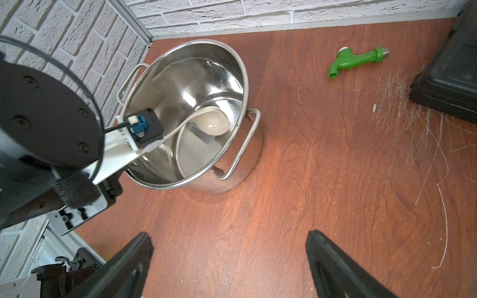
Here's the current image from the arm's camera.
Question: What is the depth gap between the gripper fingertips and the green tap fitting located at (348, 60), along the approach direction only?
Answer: 33.9 centimeters

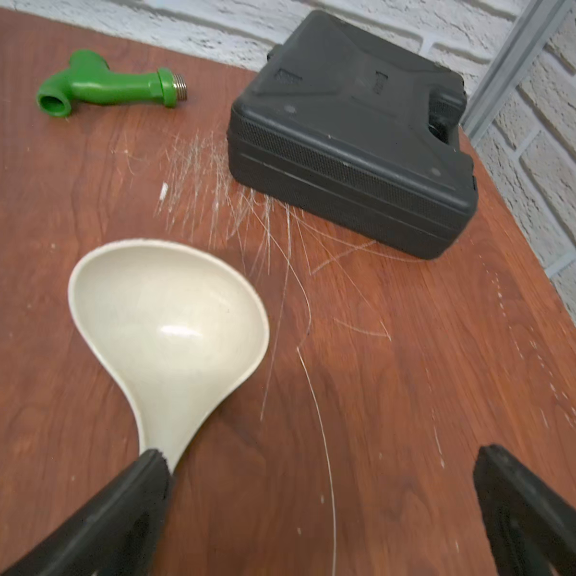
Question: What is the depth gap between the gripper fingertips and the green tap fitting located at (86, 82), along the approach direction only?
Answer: 22.1 centimeters

